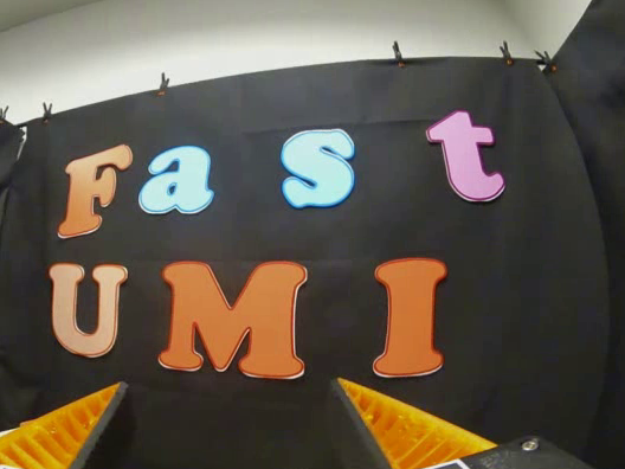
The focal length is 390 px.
**For the log: distance between the surface at 17,197 and the surface at 40,199 (mm)?**
Around 136 mm, point to point.

**What depth would a depth sensor at the camera report for the surface at 49,173 (mm)?**
Around 1054 mm.

**Quick one: depth of the surface at 211,321 (mm)?**
It's 829 mm away.

**Depth of the surface at 343,36 from the viewer (mm)?**
The depth is 1498 mm.

**For this image, is the camera closer to the surface at 40,199 or not, when compared with the surface at 540,174?**
No

**how far away is the surface at 17,197 from the camera in this shot
[mm]**
1037 mm from the camera.

